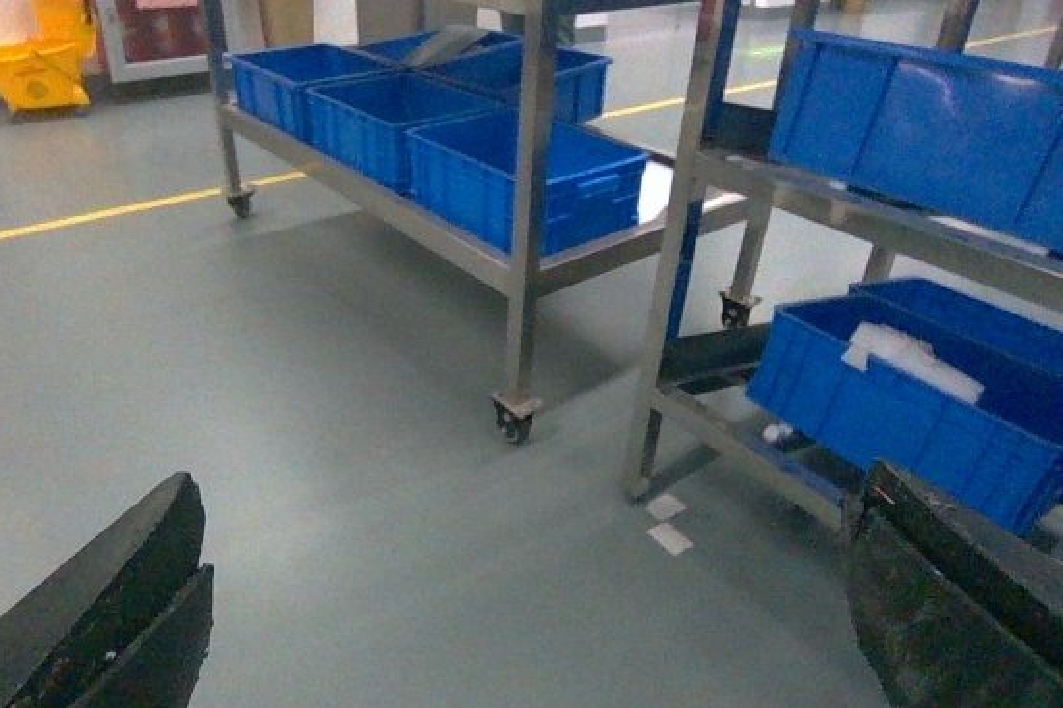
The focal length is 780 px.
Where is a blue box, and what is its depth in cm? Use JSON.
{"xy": [953, 134], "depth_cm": 89.8}
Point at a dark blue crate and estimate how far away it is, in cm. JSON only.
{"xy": [361, 120], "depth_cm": 181.6}
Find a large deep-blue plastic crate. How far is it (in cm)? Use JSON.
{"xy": [992, 452], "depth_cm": 101.4}
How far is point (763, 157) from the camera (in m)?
1.121
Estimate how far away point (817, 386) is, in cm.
120.2
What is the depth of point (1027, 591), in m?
0.073
